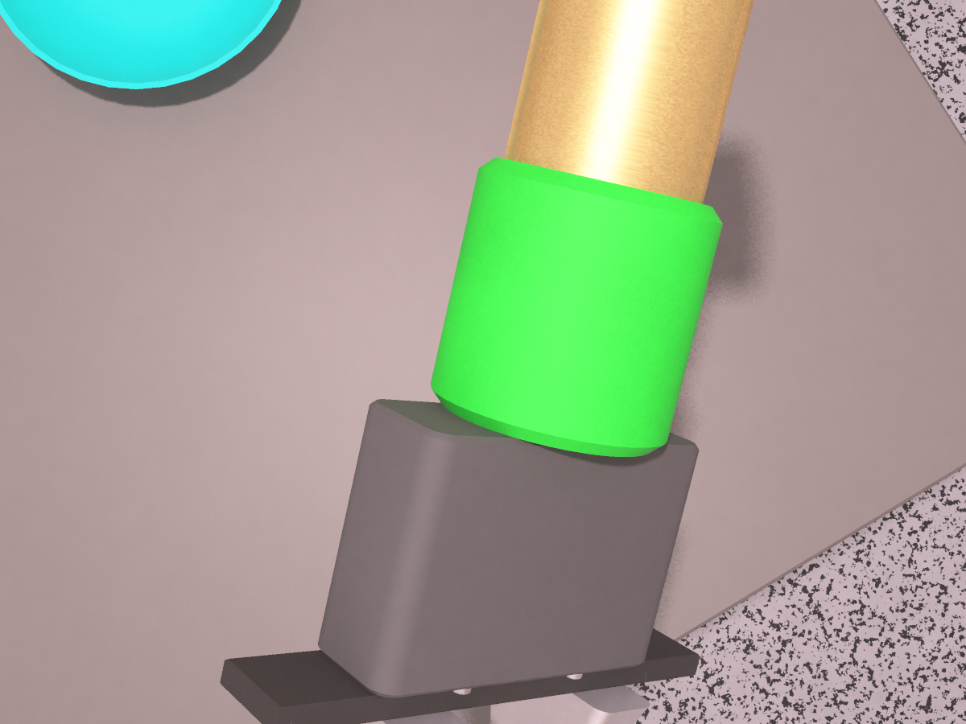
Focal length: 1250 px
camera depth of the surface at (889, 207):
0.637 meters
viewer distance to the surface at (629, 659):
0.296 meters
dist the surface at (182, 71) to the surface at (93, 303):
0.126 meters
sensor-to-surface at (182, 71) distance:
0.616 meters
